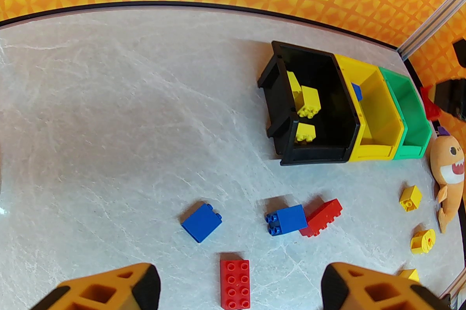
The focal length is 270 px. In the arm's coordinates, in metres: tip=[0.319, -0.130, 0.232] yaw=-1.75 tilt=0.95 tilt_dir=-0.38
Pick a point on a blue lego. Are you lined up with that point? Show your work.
Blue lego: at (201, 223)
Spot straight below the gripper: (171, 260)
Error right in the picture ≈ 0.034 m
Error up in the picture ≈ 0.047 m
Picture right, in the arm's axes = (cos(yaw), sin(yaw)) = (cos(-1.75), sin(-1.75)) = (-0.178, -0.984)
Picture up, in the arm's axes = (-sin(yaw), cos(yaw)) = (0.984, -0.178)
Move = error right × picture right + error up × picture up = 0.034 × (-0.178, -0.984) + 0.047 × (0.984, -0.178) = (0.040, -0.042) m
New position = tip + move = (0.319, -0.130) + (0.040, -0.042) = (0.359, -0.172) m
Distance to move = √(0.040² + (-0.042)²) = 0.058 m
Lined up (within 0.02 m)? 0.058 ≥ 0.02, so no
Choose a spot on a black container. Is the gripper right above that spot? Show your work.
Black container: at (316, 69)
Spot straight below the gripper: (171, 260)
Error right in the picture ≈ 0.217 m
Error up in the picture ≈ 0.301 m
Picture right, in the arm's axes = (cos(yaw), sin(yaw)) = (cos(-1.75), sin(-1.75)) = (-0.178, -0.984)
Picture up, in the arm's axes = (-sin(yaw), cos(yaw)) = (0.984, -0.178)
Move = error right × picture right + error up × picture up = 0.217 × (-0.178, -0.984) + 0.301 × (0.984, -0.178) = (0.258, -0.267) m
New position = tip + move = (0.319, -0.130) + (0.258, -0.267) = (0.577, -0.397) m
Distance to move = √(0.258² + (-0.267)²) = 0.371 m
Lined up (within 0.02 m)? 0.371 ≥ 0.02, so no
